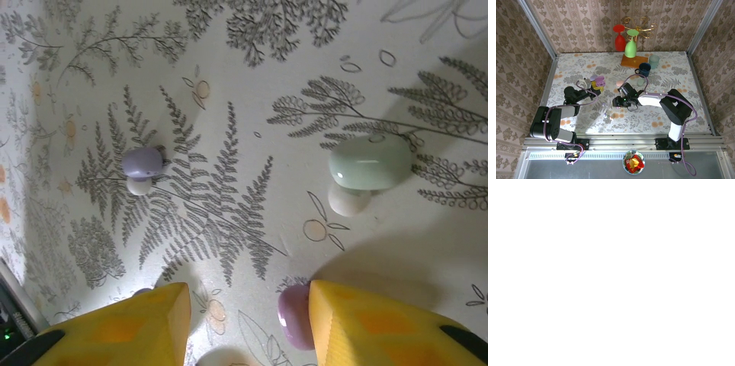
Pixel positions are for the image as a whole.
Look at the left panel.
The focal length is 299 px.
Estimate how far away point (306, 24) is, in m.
0.10
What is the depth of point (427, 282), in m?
0.09
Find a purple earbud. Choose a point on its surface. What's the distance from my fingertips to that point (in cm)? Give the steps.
Where the fingertips would meet: at (250, 296), depth ≈ 9.3 cm
Purple earbud: at (293, 315), depth ≈ 10.4 cm
Forward = object depth − fingertip depth = 10.4 − 9.3 = 1.1 cm
Right of the fingertips ≈ 1.6 cm
Down from the fingertips ≈ 1.1 cm
Distance = √(forward² + right² + down²) = √(1.1² + 1.6² + 1.1²) = 2.2 cm
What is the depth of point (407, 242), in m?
0.09
